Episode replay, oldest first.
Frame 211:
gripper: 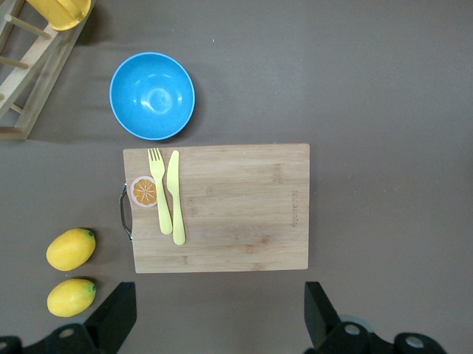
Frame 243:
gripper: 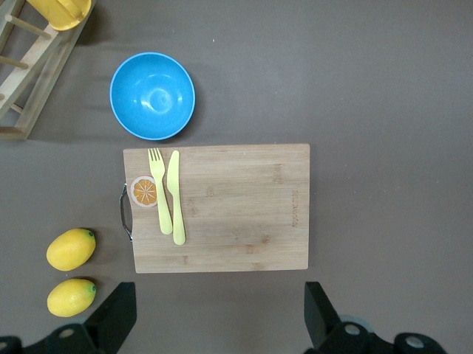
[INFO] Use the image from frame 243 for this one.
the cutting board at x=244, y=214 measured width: 324 mm
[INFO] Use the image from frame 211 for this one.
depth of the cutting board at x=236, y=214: 524 mm
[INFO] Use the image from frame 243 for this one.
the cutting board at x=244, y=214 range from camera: 524 mm
